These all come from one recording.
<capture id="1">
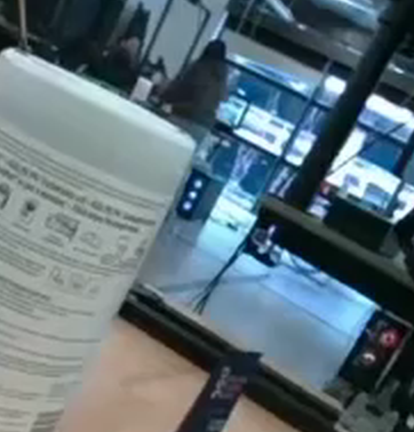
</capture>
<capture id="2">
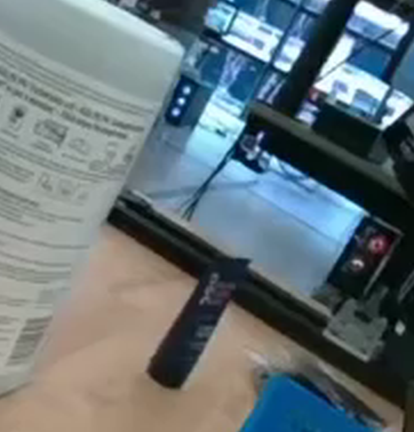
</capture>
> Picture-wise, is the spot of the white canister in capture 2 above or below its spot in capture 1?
above
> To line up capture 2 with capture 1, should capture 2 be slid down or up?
down
